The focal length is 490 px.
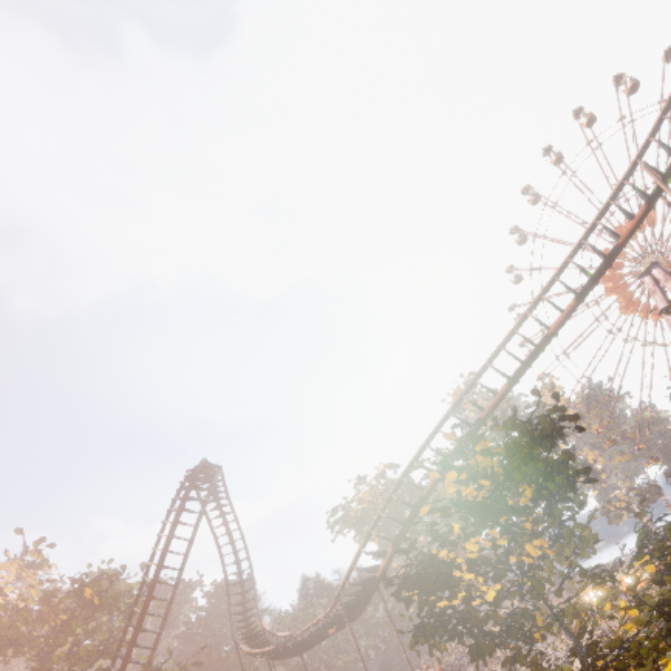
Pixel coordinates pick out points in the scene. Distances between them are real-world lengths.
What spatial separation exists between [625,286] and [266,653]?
53.1m

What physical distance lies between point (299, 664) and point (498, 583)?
251 feet

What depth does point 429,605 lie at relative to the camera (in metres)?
7.81

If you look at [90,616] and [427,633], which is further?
[90,616]

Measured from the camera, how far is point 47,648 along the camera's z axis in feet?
114

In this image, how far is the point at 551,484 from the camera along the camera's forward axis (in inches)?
271

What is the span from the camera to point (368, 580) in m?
22.6

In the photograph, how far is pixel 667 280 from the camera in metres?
48.1

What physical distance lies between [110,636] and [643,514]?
35.9 meters

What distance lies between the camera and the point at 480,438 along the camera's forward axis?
7.93 m

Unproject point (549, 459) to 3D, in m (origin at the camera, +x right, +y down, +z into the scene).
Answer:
(3.24, 1.87, 6.91)

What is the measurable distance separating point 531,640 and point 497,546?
6.87ft

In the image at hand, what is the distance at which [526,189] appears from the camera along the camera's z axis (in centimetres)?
6656

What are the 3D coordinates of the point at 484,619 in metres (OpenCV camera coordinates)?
(2.48, 4.65, 7.51)

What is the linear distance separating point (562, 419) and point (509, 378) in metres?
13.9

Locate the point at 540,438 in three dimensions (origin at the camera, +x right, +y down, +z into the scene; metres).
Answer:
(3.18, 1.58, 7.13)

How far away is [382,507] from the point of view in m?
21.6

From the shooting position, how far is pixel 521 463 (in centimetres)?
697

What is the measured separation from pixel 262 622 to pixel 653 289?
161 ft
